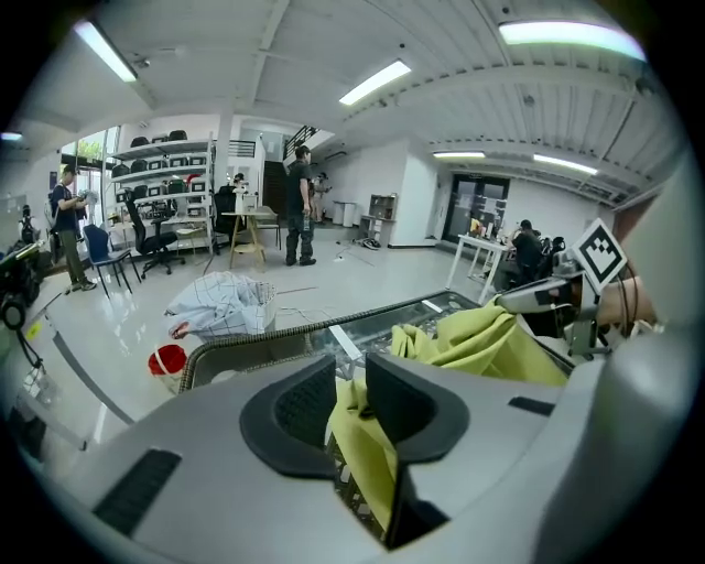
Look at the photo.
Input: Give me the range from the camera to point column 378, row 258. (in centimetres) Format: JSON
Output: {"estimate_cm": 308.0}
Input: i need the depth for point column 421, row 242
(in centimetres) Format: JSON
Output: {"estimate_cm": 461.0}
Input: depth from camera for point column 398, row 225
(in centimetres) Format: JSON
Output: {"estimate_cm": 381.3}
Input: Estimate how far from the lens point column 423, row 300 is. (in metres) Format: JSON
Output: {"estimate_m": 0.386}
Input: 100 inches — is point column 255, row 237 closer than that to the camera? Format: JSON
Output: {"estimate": true}
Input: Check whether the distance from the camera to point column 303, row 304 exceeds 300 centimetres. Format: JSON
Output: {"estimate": false}
